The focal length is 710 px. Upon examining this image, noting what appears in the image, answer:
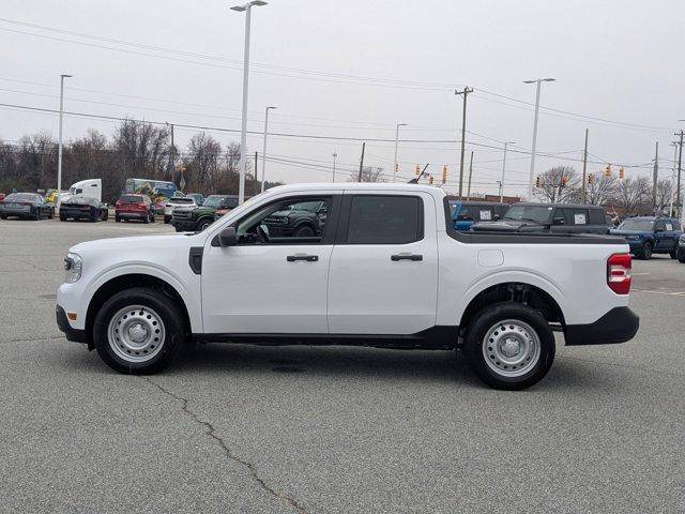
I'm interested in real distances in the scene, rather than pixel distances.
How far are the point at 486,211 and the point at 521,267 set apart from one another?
18013 millimetres

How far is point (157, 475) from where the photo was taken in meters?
4.28

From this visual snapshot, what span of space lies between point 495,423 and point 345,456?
1453 millimetres

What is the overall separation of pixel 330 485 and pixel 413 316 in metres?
2.54

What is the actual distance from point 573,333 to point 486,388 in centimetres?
94

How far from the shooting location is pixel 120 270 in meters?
6.62

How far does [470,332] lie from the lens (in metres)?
6.54

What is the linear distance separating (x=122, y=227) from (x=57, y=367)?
28.6 meters

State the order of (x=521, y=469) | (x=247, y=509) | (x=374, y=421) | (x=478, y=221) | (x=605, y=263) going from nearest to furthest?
(x=247, y=509)
(x=521, y=469)
(x=374, y=421)
(x=605, y=263)
(x=478, y=221)

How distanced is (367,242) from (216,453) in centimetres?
259

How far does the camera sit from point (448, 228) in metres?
6.63

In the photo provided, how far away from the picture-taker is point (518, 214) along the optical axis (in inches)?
838

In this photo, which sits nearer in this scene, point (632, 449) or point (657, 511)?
point (657, 511)

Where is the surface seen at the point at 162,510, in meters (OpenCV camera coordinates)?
(-0.96, 1.35, 3.81)

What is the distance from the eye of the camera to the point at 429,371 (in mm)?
7340

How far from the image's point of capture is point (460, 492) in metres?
4.19

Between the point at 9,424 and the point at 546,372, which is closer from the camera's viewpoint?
the point at 9,424

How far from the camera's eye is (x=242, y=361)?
7.48 meters

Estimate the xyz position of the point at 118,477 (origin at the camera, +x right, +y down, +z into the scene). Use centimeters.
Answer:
(-133, 131, 425)

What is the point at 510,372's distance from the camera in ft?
21.5

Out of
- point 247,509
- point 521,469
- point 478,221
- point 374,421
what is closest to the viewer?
point 247,509

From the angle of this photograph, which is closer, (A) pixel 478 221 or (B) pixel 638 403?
(B) pixel 638 403

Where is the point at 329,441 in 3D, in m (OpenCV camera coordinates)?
(-0.09, 1.30, 5.02)
